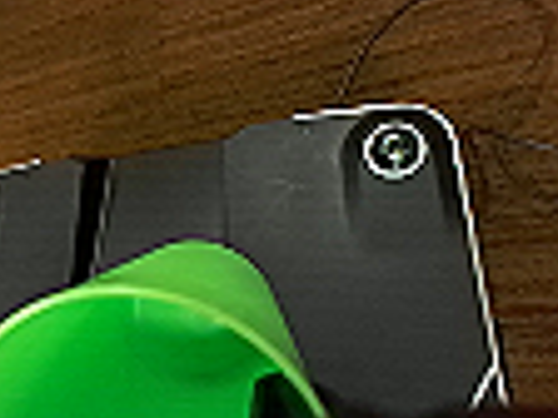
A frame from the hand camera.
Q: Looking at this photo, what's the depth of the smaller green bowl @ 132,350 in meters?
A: 0.170 meters.
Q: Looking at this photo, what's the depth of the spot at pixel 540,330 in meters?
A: 0.644 meters.
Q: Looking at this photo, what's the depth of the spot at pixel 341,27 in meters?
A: 0.772 meters.
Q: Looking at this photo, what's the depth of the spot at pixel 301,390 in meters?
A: 0.110 meters.
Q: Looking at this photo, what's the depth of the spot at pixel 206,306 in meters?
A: 0.121 meters.
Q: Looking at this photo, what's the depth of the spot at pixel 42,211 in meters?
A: 0.538 meters.
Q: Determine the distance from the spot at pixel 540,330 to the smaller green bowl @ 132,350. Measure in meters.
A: 0.627 meters.
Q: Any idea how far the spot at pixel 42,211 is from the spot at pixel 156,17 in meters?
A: 0.508 meters.
